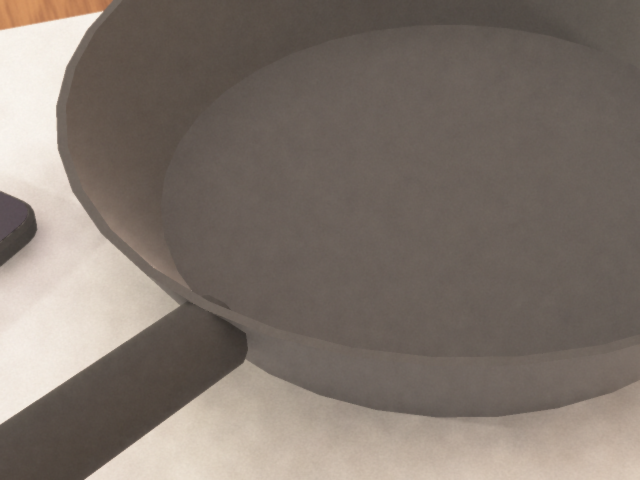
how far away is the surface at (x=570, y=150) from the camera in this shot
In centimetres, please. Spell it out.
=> Forty-nine centimetres.
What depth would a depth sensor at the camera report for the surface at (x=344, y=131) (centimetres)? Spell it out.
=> Fifty centimetres.
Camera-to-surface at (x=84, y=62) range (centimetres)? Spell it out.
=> Forty-seven centimetres.
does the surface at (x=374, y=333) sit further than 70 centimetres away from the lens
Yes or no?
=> No.
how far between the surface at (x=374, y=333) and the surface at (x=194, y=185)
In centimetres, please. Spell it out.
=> Nine centimetres.
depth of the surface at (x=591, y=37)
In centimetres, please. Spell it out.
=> Fifty-three centimetres.
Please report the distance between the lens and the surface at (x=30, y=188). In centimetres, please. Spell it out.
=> Forty-nine centimetres.
